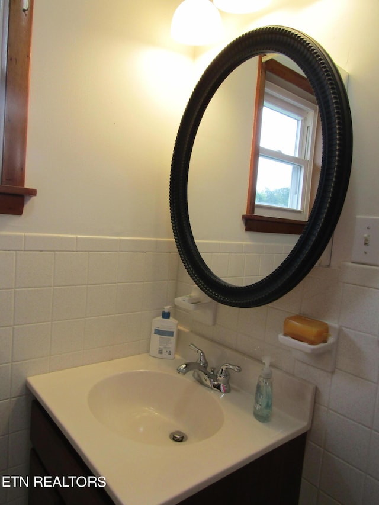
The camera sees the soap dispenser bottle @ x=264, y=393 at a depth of 1.126 m.
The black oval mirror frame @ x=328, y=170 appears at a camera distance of 1.018 m.
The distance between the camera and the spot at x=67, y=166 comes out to 1.276 m.
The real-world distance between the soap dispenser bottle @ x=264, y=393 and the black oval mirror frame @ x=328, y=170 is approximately 0.592 m.
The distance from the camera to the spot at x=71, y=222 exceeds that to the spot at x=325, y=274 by 0.194 m.
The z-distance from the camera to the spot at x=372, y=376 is 1.014 m.
